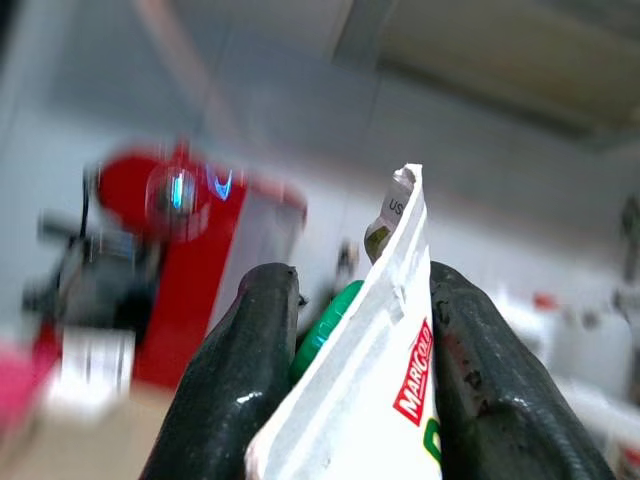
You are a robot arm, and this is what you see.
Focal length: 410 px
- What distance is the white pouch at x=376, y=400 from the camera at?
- 6.1cm
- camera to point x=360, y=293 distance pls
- 6.5cm
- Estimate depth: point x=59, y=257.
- 63.5cm
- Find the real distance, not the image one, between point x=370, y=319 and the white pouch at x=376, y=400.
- 1.2cm
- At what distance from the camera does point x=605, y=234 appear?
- 84.3cm
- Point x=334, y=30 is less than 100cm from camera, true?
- yes
